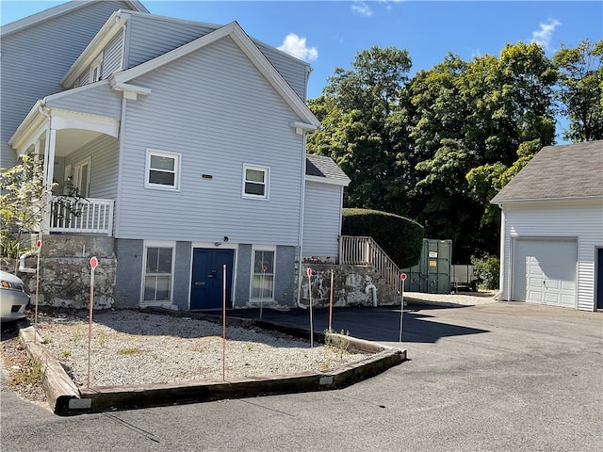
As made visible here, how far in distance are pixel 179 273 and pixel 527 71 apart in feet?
84.2

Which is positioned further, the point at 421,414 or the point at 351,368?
the point at 351,368

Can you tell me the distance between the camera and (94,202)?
13312 millimetres

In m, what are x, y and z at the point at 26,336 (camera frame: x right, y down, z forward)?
(-4.43, 1.78, 8.16)

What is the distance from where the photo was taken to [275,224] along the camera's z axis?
52.9 feet

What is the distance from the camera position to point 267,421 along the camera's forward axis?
5316 mm

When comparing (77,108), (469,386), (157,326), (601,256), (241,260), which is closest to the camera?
(469,386)

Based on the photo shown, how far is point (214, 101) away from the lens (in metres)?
14.9

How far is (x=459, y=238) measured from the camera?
32250 millimetres

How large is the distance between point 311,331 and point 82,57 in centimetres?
1313

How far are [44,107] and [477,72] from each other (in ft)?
89.1

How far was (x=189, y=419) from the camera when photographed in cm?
525

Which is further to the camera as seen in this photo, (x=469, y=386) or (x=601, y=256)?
(x=601, y=256)

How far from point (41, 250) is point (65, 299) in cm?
129

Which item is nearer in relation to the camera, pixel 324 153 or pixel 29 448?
pixel 29 448

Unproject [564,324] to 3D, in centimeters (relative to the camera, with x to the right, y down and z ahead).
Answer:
(762, 285, 1463)

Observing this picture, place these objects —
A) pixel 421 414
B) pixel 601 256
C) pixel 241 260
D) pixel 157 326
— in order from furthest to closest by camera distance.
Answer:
pixel 601 256 > pixel 241 260 > pixel 157 326 > pixel 421 414

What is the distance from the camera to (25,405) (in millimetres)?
5406

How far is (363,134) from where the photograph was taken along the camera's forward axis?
3675 centimetres

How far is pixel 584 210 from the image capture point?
18750 mm

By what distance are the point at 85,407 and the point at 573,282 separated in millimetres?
18676

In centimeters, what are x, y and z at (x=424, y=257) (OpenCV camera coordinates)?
(584, 150, 2405)

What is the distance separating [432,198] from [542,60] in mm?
10323
